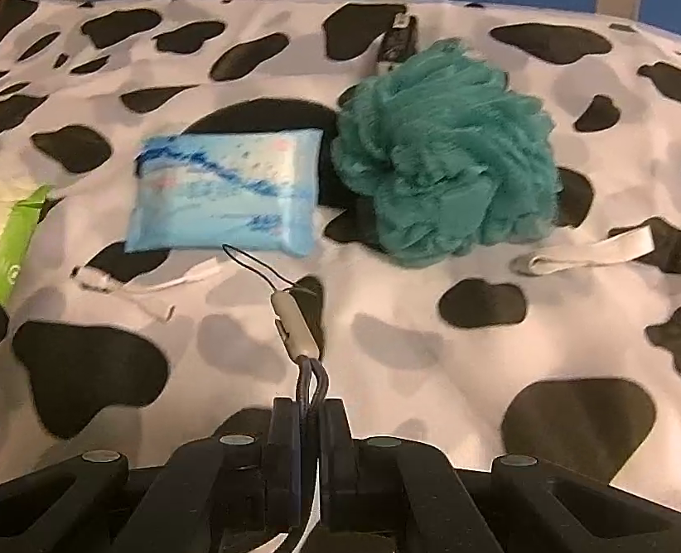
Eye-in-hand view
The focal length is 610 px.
Prompt: How big is the depth gap between pixel (x=165, y=161) and pixel (x=76, y=543)?
[A] 225 millimeters
[B] 322 millimeters
Response: B

Prompt: please estimate depth for pixel (x=663, y=339)
[A] 119 millimeters
[B] 464 millimeters
[C] 187 millimeters
[D] 295 millimeters
Response: D

Prompt: From the camera, how far is pixel (x=416, y=374)?
[A] 137 millimeters
[B] 464 millimeters
[C] 309 millimeters
[D] 206 millimeters
Response: C

